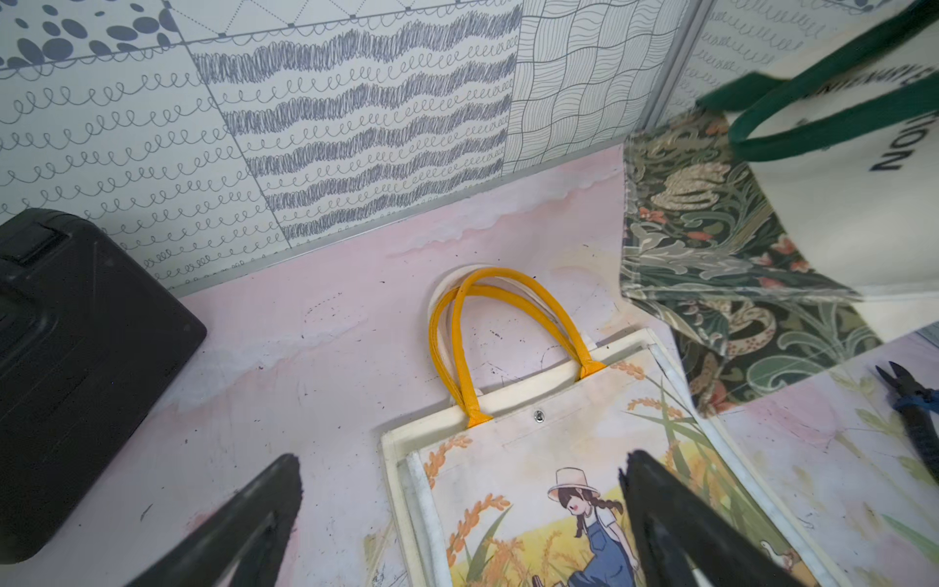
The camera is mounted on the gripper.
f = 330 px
**Determine whether the black case at (x=75, y=355) is within 20 centimeters of the end-effector fingertips. Answer yes or no.**
no

